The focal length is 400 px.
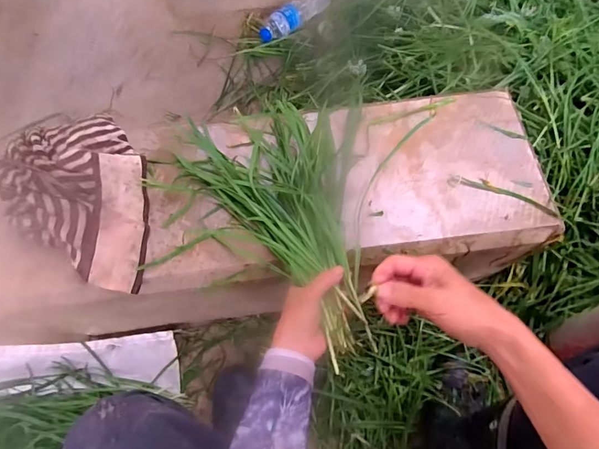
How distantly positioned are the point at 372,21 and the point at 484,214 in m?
0.665

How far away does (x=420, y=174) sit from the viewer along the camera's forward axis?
583 millimetres

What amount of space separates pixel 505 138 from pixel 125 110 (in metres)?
0.887

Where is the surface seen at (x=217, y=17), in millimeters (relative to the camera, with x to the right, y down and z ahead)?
(-230, -580, 1107)

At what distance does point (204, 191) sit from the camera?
1.847 feet

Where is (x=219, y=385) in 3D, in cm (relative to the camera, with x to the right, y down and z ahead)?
(-15.2, 30.9, 78.2)

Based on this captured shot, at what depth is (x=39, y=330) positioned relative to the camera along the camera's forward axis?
0.813m

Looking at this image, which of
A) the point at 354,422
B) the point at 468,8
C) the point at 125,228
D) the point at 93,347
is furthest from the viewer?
the point at 468,8

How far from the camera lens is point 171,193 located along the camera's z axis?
1.895 feet

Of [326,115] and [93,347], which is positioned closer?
[326,115]

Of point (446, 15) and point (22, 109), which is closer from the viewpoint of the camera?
point (446, 15)

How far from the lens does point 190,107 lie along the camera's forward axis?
3.399 feet

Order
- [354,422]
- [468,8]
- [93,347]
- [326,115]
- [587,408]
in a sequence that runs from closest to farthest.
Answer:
[587,408] < [326,115] < [354,422] < [93,347] < [468,8]

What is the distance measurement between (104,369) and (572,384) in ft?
2.505

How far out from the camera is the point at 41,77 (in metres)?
1.094

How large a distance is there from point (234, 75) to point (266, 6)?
24.9 centimetres

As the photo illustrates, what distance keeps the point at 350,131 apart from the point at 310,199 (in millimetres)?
145

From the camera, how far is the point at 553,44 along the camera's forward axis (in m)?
0.778

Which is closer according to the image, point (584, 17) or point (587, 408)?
point (587, 408)

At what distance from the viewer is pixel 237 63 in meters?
1.066

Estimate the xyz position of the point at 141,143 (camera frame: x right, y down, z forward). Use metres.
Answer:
(-0.241, -0.124, 0.610)

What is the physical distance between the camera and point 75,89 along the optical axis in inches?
41.92

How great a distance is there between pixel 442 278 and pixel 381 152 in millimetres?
257
